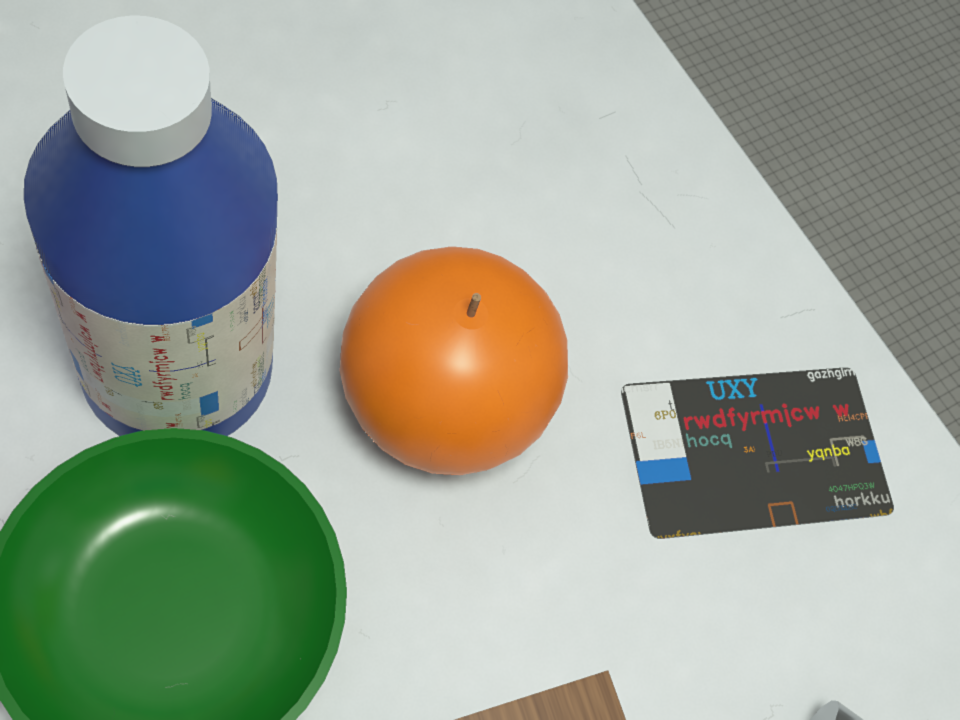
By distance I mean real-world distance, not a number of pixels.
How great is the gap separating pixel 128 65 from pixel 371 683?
192mm

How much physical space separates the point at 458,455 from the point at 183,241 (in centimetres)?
10.9

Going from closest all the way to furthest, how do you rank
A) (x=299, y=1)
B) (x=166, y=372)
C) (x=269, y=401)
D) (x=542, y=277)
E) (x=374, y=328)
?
(x=166, y=372) < (x=374, y=328) < (x=269, y=401) < (x=542, y=277) < (x=299, y=1)

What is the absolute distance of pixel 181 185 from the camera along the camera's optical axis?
0.910 ft

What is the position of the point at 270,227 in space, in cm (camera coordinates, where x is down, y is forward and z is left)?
(-3.2, 30.4, 5.1)

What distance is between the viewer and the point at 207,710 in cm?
34.9

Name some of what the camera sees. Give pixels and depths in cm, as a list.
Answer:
- bowl [168,585]: 36.2 cm

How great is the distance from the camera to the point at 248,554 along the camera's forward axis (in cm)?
37.0

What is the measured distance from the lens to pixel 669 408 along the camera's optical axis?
1.367 ft

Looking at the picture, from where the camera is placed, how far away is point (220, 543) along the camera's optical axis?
0.37 meters

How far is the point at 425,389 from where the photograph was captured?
0.34m

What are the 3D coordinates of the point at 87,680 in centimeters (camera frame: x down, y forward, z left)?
(9.0, 34.7, 11.0)

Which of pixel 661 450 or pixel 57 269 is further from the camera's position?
pixel 661 450

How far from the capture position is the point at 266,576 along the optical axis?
36.8 cm

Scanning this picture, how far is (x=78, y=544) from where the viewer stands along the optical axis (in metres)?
0.36

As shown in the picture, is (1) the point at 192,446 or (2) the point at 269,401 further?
(2) the point at 269,401

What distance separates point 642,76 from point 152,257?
24.9 cm

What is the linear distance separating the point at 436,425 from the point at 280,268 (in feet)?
0.33
